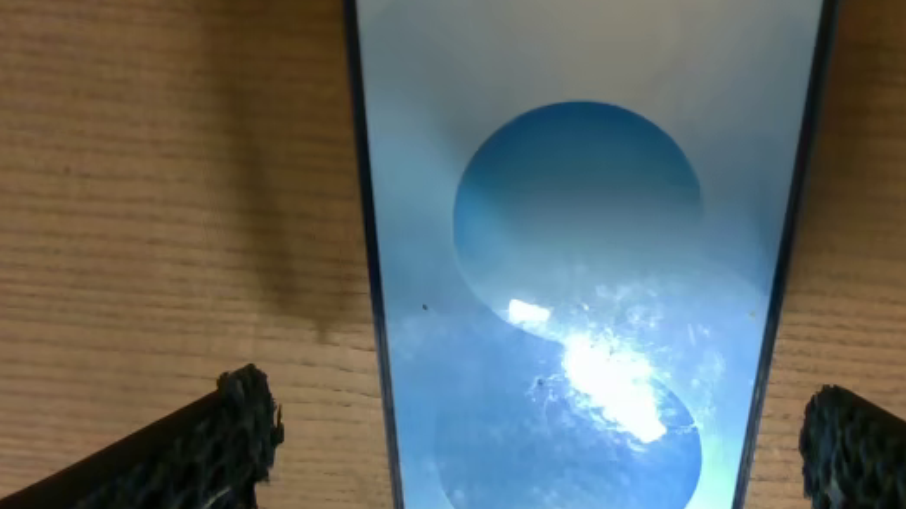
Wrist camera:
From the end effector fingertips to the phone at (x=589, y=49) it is 0.06 m.
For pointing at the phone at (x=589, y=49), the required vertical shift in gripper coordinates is up.
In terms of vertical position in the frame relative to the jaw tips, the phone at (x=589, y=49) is further up.
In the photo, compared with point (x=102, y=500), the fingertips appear higher.
